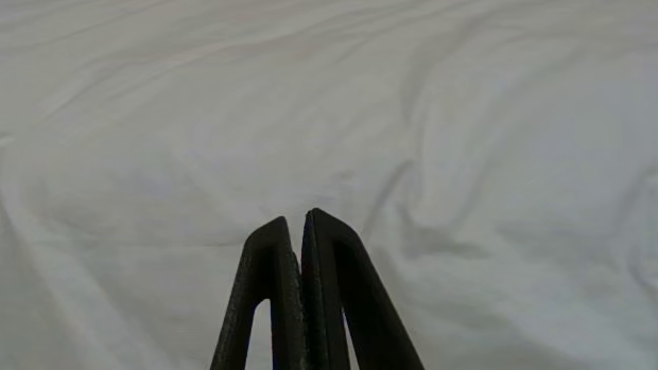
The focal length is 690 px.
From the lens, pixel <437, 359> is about 44 centimetres away.
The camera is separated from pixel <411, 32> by 65 centimetres.
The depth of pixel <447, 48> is 60 centimetres.
